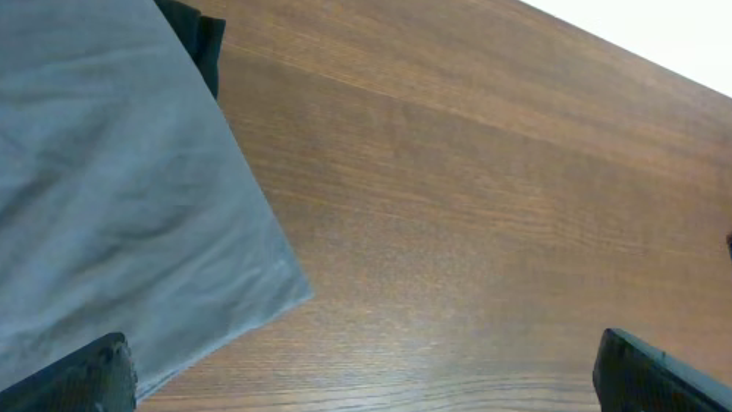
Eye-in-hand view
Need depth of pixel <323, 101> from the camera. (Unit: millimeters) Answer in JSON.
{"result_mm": 382}
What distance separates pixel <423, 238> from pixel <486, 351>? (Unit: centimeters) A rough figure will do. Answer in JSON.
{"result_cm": 12}
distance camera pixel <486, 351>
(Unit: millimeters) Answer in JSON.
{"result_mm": 434}
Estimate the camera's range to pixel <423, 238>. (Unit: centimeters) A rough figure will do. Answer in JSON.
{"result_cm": 41}
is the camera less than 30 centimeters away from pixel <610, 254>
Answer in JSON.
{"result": false}
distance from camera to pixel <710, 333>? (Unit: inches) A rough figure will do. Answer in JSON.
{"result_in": 23}
